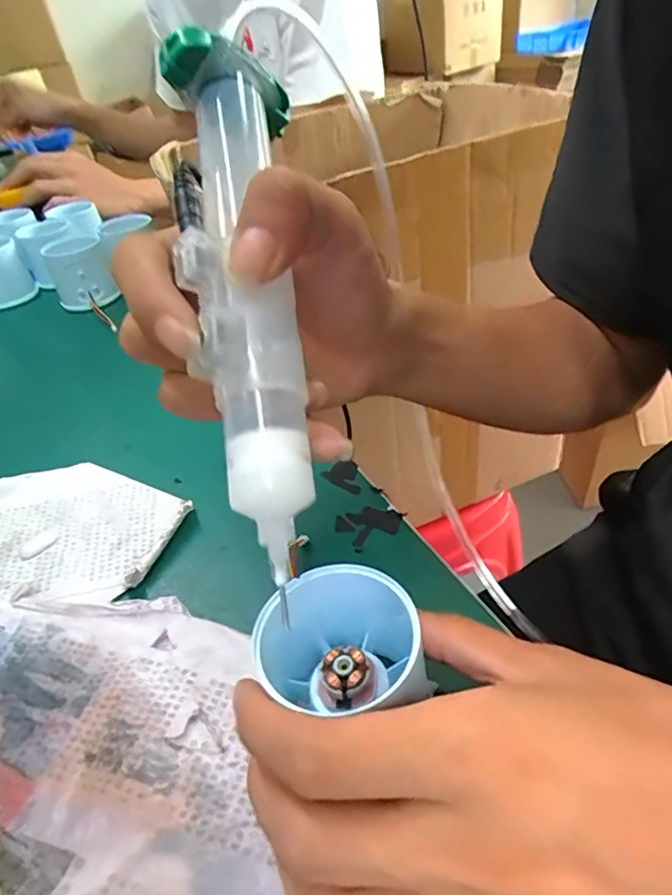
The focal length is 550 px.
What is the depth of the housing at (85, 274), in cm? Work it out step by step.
Opposite edges: (62, 239), (89, 311)
Physical size: about 7.1 cm
Size in pixels = sqrt((89 - 62)^2 + (311 - 239)^2) = 77 px
Distance = focal length * physical size / size in pixels = 550 * 7.1 / 77 = 50.7 cm
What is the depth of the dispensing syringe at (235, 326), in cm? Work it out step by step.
Opposite edges: (238, 45), (284, 625)
Physical size: about 18.5 cm
Size in pixels = sqrt((284 - 238)^2 + (625 - 45)^2) = 582 px
Distance = focal length * physical size / size in pixels = 550 * 18.5 / 582 = 17.5 cm
